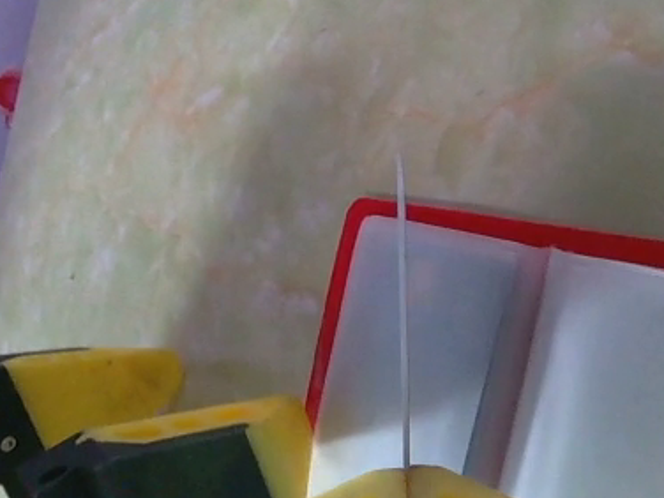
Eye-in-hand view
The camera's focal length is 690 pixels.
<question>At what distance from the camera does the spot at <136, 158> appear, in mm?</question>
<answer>approximately 355mm</answer>
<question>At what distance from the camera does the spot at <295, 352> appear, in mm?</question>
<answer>approximately 232mm</answer>
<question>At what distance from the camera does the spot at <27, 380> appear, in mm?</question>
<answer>approximately 253mm</answer>
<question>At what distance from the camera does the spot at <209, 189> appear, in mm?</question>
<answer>approximately 295mm</answer>
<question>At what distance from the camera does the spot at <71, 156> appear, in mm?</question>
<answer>approximately 429mm</answer>
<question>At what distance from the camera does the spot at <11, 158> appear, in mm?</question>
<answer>approximately 524mm</answer>
